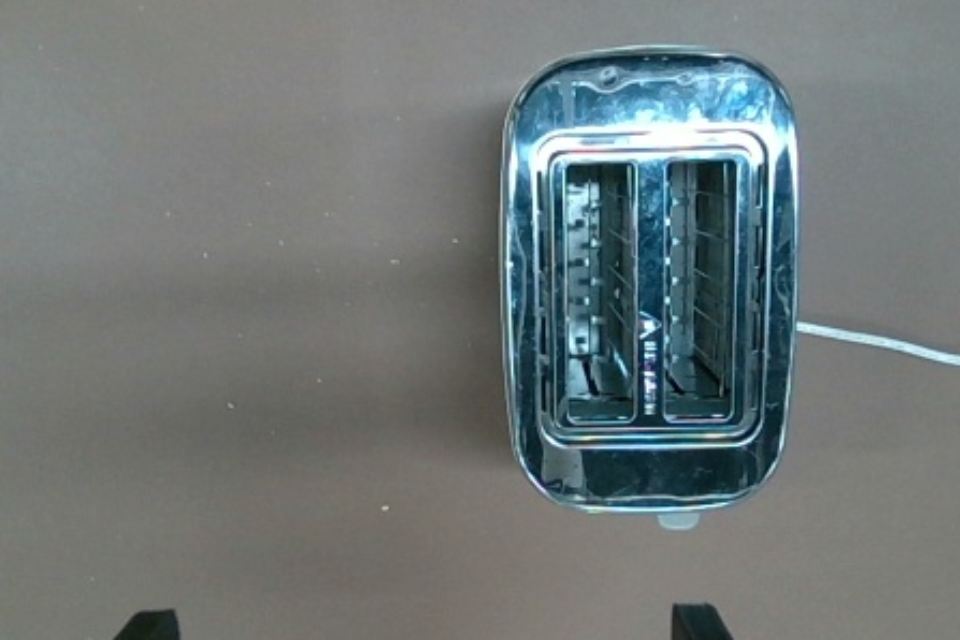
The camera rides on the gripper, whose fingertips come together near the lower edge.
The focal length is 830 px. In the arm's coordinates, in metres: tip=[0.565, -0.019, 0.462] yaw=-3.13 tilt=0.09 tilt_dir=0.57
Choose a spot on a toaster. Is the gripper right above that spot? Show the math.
Toaster: pixel (649, 306)
Going straight down, the gripper lands at: (507, 297)
Gap right in the image ~ 0.082 m
Gap up in the image ~ 0.019 m
Image right, in the arm's axes = (cos(yaw), sin(yaw)) = (cos(-3.13), sin(-3.13)) = (-1.000, -0.012)
Image up, in the arm's axes = (-sin(yaw), cos(yaw)) = (0.012, -1.000)
Move = gap right * image right + gap up * image up = 0.082 * (-1.000, -0.012) + 0.019 * (0.012, -1.000) = (-0.082, -0.020) m
New position = tip + move = (0.565, -0.019) + (-0.082, -0.020) = (0.483, -0.039) m
Distance to move = sqrt((-0.082)**2 + (-0.020)**2) = 0.084 m
Lined up (within 0.02 m)? 0.084 >= 0.02, so no
